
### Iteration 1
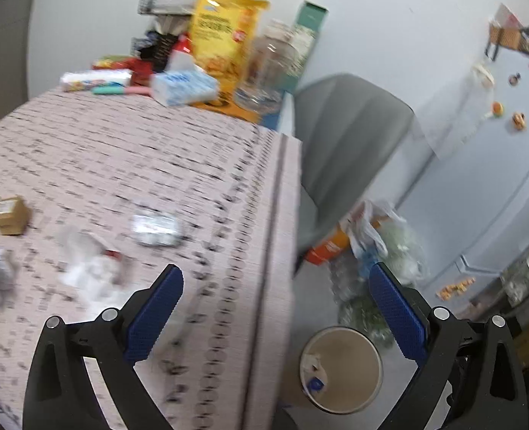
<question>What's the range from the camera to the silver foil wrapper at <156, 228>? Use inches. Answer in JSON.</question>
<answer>{"answer_in": 7.8}</answer>
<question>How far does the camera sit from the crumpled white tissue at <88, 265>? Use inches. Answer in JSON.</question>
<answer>{"answer_in": 5.6}</answer>
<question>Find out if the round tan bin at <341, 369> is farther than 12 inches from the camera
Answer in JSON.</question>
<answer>{"answer": true}</answer>
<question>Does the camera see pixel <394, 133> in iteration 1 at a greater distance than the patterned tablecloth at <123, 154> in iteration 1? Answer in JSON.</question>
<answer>{"answer": true}</answer>
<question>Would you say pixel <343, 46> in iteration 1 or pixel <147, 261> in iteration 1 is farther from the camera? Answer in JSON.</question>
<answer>{"answer": "pixel <343, 46> in iteration 1"}</answer>

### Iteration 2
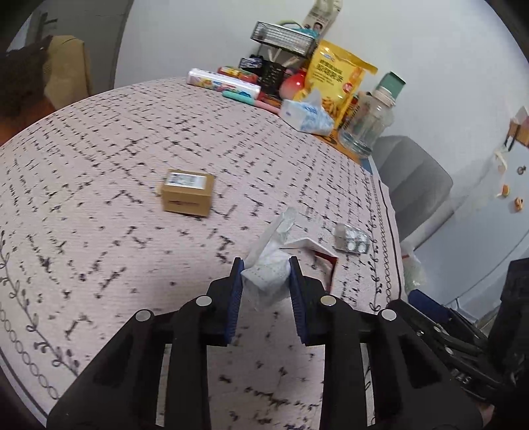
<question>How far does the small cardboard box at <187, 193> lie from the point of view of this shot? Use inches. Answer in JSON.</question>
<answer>{"answer_in": 6.4}</answer>
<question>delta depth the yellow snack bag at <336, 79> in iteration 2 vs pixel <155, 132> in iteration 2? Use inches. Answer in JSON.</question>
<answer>{"answer_in": 11.1}</answer>
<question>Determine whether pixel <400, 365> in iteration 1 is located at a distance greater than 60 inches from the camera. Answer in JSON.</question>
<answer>{"answer": false}</answer>

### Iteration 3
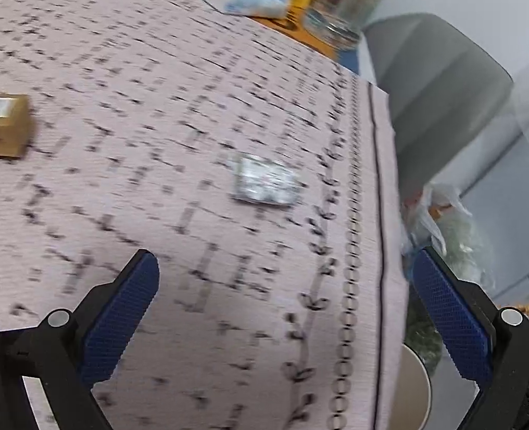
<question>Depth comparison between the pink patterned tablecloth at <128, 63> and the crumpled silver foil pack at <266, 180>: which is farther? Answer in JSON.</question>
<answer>{"answer": "pink patterned tablecloth"}</answer>
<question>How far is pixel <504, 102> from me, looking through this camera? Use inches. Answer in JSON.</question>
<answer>{"answer_in": 21.0}</answer>
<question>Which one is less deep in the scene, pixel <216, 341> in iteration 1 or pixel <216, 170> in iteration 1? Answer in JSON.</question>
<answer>{"answer": "pixel <216, 341> in iteration 1"}</answer>

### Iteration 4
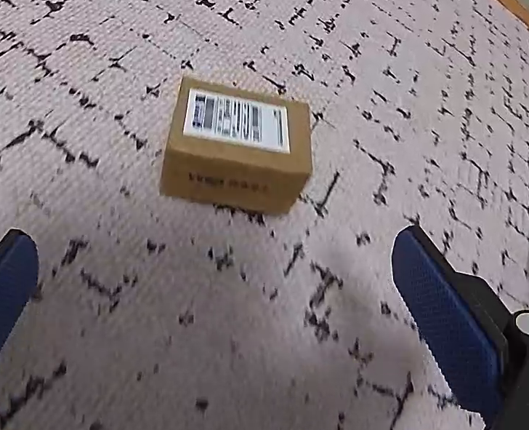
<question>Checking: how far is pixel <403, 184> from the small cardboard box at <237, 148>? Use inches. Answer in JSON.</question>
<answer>{"answer_in": 3.9}</answer>
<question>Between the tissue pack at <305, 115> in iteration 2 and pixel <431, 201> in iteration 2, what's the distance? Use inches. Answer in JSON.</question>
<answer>{"answer_in": 21.3}</answer>
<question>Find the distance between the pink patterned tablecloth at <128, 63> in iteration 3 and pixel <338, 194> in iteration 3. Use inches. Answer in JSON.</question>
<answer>{"answer_in": 8.9}</answer>
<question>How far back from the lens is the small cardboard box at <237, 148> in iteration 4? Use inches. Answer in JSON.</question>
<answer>{"answer_in": 5.3}</answer>
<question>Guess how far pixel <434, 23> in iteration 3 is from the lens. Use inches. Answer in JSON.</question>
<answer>{"answer_in": 27.1}</answer>
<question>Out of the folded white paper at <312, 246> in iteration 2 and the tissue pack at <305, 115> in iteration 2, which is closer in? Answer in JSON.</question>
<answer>{"answer": "folded white paper"}</answer>
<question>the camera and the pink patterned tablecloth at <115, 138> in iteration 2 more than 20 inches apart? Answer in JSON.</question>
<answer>{"answer": false}</answer>
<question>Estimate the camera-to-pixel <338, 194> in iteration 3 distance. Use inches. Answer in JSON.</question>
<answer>{"answer_in": 10.6}</answer>
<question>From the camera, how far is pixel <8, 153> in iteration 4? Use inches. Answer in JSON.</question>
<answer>{"answer_in": 5.1}</answer>
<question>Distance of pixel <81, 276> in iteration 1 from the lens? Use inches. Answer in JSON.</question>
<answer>{"answer_in": 5.3}</answer>
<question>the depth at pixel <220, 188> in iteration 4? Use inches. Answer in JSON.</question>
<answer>{"answer_in": 5.7}</answer>
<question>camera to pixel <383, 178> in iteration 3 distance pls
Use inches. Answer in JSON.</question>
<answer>{"answer_in": 12.7}</answer>
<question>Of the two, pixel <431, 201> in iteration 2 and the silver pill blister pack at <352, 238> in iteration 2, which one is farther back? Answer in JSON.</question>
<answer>{"answer": "pixel <431, 201> in iteration 2"}</answer>
